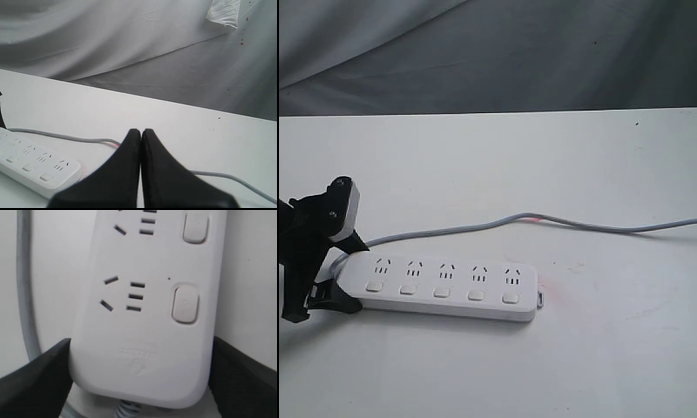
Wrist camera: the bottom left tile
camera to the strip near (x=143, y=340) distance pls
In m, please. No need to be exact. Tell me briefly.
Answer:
Its depth is about 0.10 meters.
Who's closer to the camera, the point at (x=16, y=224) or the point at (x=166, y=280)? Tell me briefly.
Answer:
The point at (x=166, y=280) is closest.
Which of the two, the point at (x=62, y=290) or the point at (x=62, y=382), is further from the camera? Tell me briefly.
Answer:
My answer is the point at (x=62, y=290).
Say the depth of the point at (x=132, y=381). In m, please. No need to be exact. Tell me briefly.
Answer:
The depth is 0.10 meters.
